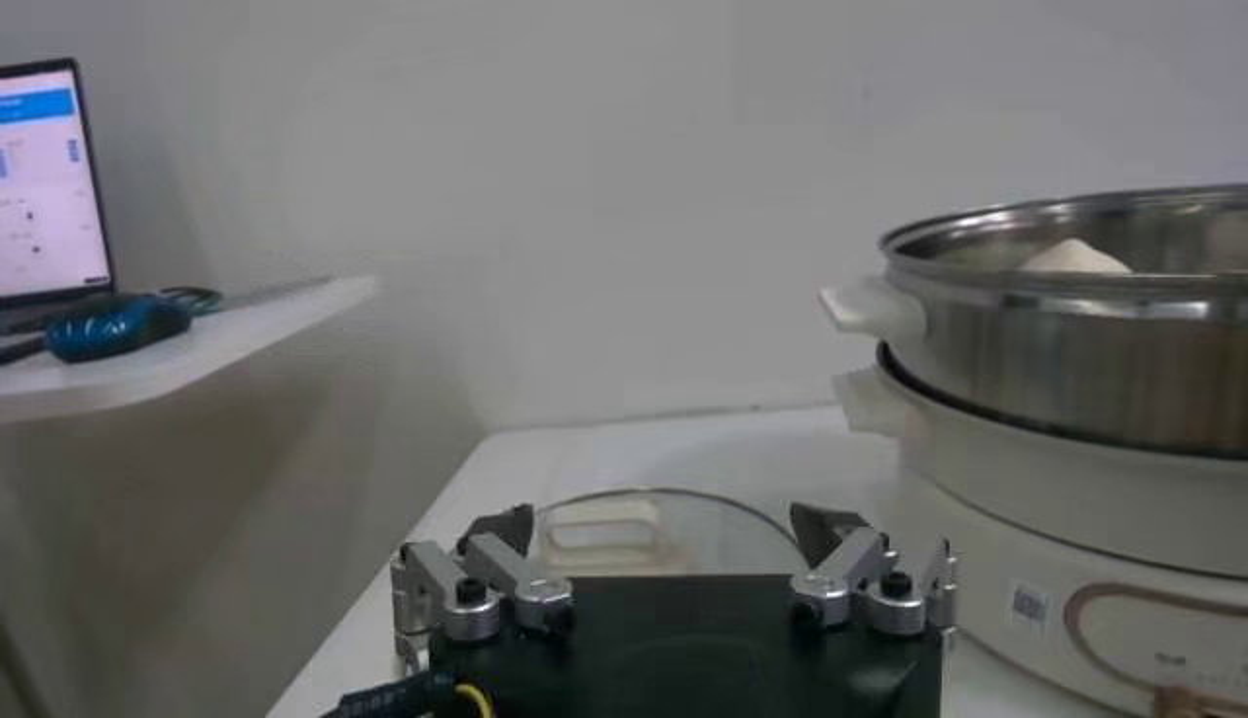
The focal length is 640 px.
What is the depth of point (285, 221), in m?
0.728
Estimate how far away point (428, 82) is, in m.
0.665
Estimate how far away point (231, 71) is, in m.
0.682
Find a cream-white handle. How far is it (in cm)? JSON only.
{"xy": [868, 307], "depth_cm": 35.1}
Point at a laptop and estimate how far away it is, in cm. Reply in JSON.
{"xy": [53, 235], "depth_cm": 66.1}
